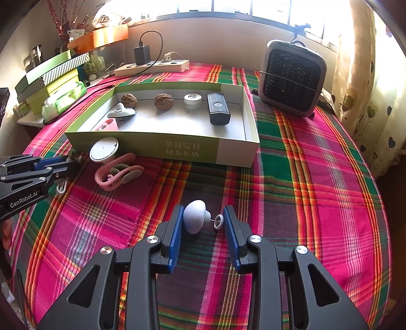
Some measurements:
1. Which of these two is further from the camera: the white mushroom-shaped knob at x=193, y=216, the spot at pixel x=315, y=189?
spot at pixel x=315, y=189
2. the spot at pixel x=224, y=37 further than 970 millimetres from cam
no
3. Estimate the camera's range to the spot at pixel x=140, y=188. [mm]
144
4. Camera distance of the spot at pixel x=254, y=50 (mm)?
419
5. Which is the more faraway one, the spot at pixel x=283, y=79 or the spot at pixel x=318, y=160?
spot at pixel x=283, y=79
